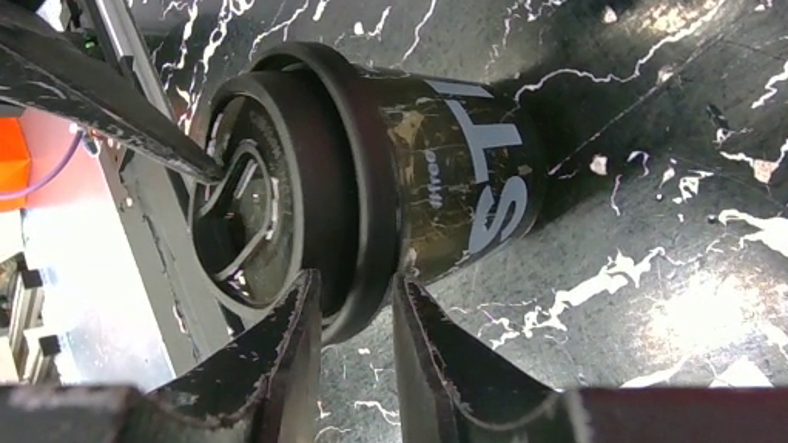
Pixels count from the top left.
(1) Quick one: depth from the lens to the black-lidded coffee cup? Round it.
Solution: 6 inches.
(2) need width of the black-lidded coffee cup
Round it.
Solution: 4 inches.
